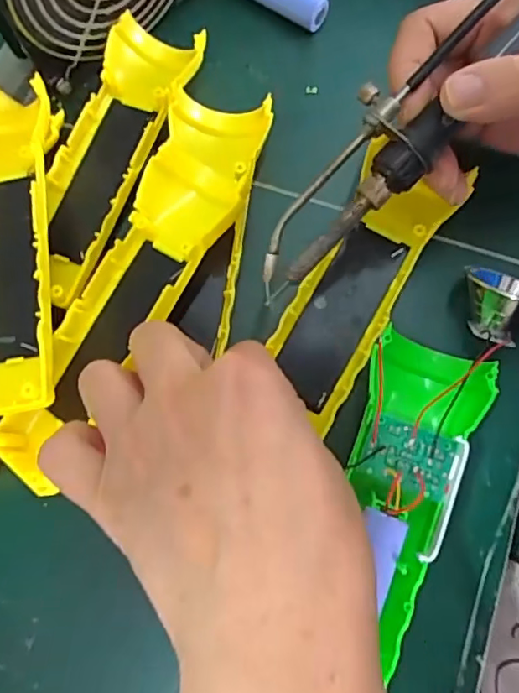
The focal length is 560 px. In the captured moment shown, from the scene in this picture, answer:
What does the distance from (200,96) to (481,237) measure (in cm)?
16.9

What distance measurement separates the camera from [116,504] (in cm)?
18.4

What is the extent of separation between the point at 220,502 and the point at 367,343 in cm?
11.8

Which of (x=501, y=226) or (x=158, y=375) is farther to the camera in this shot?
(x=501, y=226)

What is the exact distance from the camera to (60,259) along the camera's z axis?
283 millimetres

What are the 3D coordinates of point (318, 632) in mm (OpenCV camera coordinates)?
(14, 70, 146)

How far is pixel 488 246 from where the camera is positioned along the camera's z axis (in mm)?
284

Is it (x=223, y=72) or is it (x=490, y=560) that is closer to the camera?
(x=490, y=560)

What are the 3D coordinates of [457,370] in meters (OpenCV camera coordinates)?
(0.091, 0.010, 0.261)

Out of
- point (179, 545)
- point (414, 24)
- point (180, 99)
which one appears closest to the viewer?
point (179, 545)

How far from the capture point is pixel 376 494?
0.812ft

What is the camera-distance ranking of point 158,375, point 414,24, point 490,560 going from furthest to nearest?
point 490,560 > point 414,24 > point 158,375

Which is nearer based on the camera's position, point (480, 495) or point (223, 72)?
point (480, 495)

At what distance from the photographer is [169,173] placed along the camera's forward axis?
26.0cm

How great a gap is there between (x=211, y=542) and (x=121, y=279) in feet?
0.474

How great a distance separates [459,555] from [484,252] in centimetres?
14.2

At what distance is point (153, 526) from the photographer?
17.5 centimetres

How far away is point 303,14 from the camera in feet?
1.003

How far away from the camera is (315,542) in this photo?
158 millimetres

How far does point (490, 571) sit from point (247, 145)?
0.229m

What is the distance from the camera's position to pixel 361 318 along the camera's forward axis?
0.374m

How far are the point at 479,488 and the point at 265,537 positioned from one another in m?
0.138

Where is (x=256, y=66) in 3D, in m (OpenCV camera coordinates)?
(-0.001, -0.160, 0.309)
